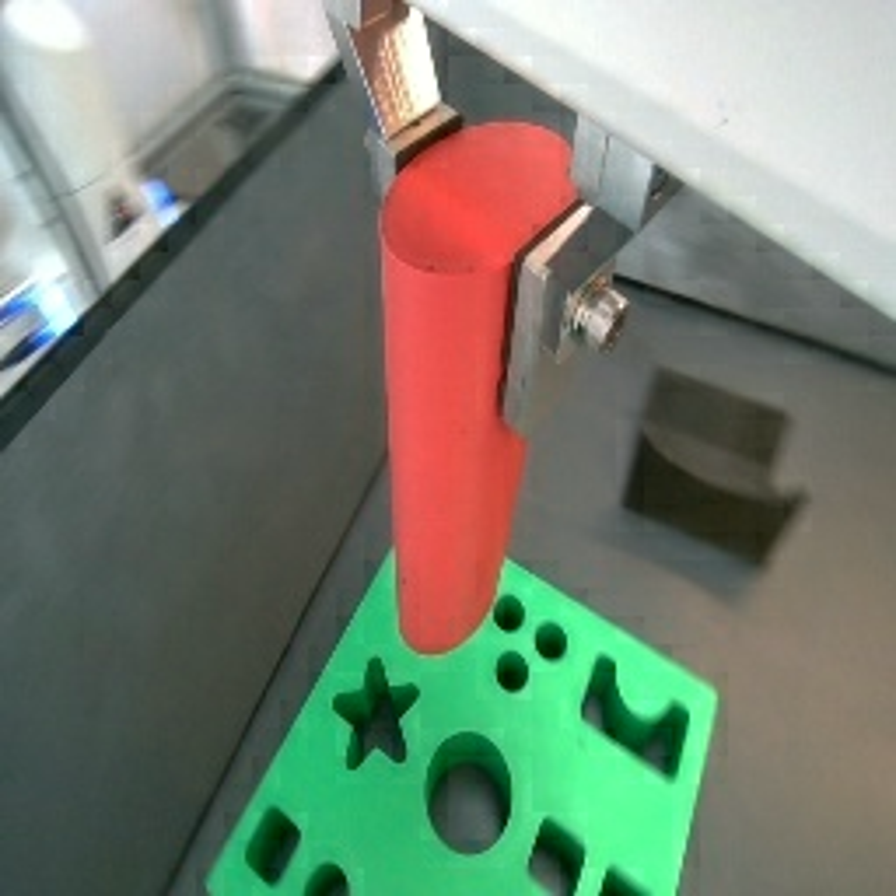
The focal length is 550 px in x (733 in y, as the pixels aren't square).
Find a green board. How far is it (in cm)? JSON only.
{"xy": [589, 747], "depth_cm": 33.7}
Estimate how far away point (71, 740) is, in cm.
32.6
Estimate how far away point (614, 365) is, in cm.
56.2
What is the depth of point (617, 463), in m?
0.502
